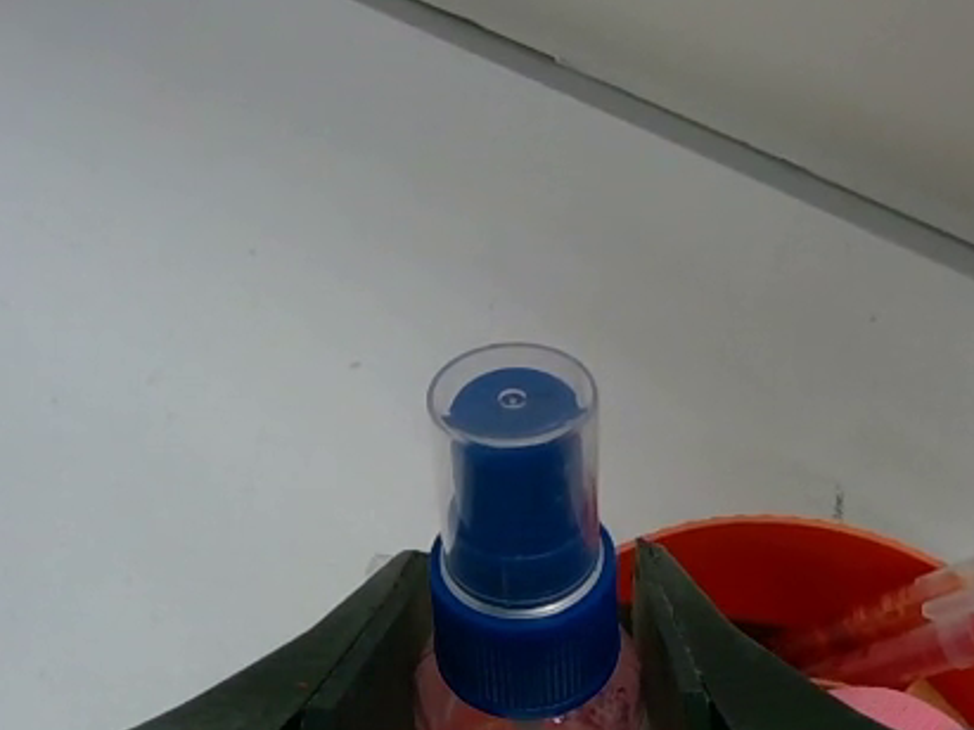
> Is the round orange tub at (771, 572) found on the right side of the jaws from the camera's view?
Yes.
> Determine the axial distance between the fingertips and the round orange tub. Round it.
4 centimeters.
